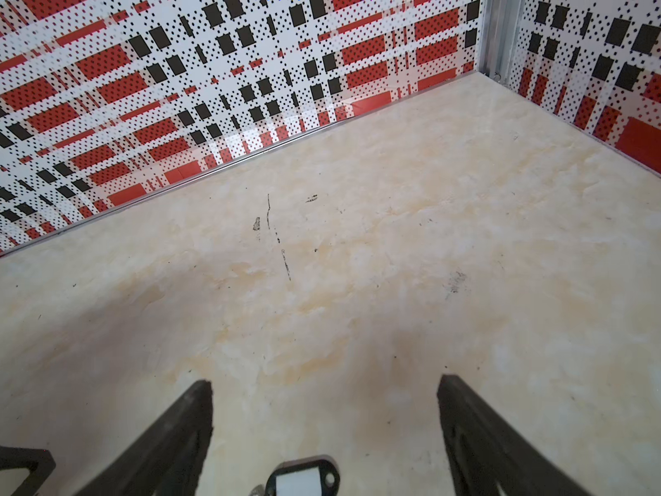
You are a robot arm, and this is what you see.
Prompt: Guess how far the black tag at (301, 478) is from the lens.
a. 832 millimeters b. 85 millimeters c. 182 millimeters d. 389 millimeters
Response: c

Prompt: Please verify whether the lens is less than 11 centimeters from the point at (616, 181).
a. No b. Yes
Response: a

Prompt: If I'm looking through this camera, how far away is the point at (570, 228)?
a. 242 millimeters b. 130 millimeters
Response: a

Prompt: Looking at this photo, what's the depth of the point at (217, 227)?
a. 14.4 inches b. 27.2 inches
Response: a

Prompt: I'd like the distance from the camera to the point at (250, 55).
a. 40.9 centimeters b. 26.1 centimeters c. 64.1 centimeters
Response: a

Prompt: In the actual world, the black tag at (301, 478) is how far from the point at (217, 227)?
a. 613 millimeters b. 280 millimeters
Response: b

